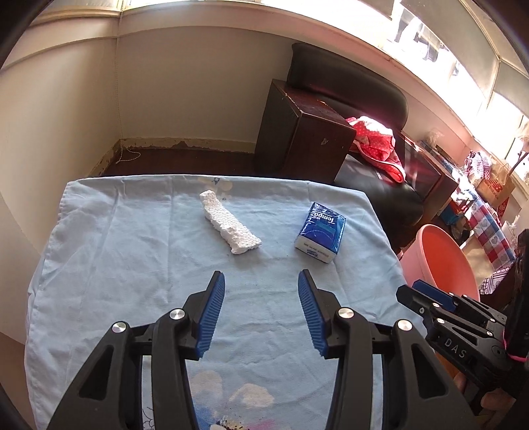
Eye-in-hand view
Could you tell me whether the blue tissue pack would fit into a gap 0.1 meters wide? yes
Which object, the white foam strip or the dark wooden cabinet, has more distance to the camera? dark wooden cabinet
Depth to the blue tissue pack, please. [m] 0.244
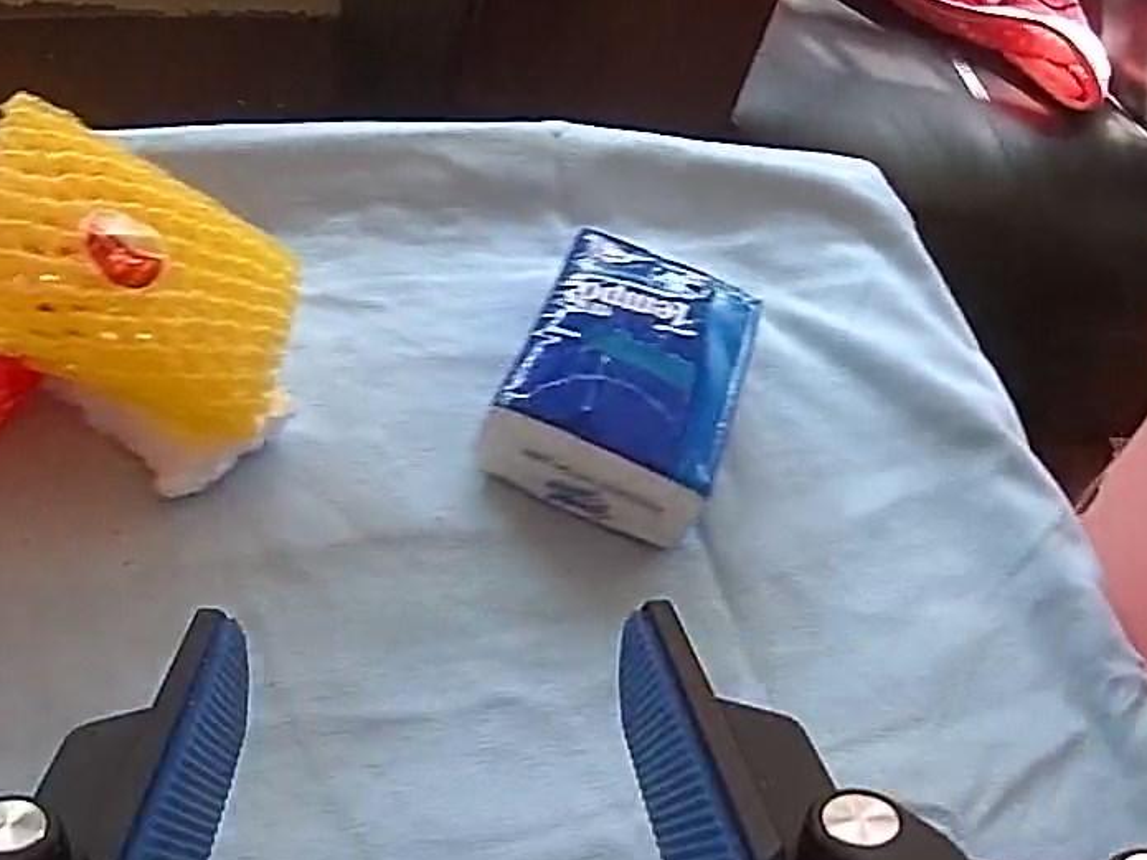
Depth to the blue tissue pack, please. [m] 0.230
